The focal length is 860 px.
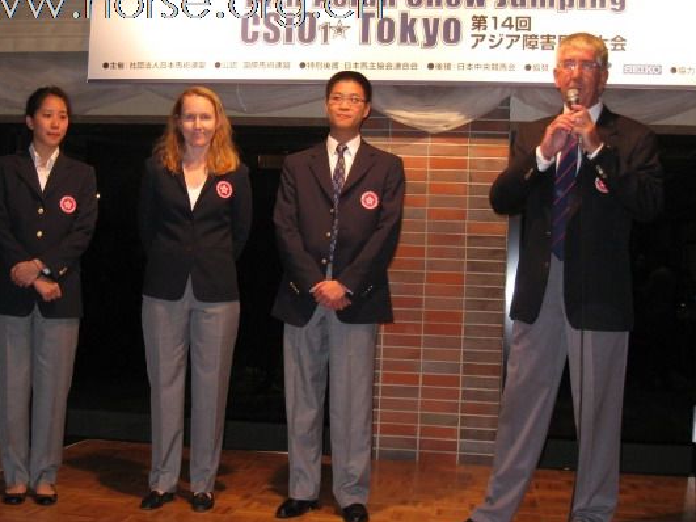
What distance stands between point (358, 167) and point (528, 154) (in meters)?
0.77

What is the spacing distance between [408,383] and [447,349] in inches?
11.2

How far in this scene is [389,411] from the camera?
4703 millimetres

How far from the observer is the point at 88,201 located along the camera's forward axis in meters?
3.72

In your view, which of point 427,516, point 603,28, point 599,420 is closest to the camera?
point 599,420

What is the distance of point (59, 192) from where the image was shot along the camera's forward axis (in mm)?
3642

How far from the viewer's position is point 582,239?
2942 millimetres

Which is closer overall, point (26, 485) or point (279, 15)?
point (26, 485)

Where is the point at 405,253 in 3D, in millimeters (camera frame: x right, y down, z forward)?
(316, -40, 4698)

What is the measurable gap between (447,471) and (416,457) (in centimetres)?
28

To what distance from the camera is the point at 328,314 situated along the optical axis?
3.40 metres

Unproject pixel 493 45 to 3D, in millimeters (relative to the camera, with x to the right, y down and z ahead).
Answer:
(715, -1060, 4219)

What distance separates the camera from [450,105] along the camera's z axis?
14.8ft

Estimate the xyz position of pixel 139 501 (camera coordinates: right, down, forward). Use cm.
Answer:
(-88, 102, 360)

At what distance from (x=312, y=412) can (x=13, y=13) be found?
113 inches

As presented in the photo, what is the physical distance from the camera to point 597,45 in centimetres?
283

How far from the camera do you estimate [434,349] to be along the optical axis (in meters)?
4.68

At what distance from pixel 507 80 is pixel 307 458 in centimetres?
209

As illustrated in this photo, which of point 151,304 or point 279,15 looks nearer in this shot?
point 151,304

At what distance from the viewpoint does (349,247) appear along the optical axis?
3381 mm

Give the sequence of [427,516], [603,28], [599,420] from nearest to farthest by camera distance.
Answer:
[599,420] → [427,516] → [603,28]

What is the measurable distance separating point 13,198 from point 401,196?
5.38 ft

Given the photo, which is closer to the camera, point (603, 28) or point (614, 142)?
point (614, 142)
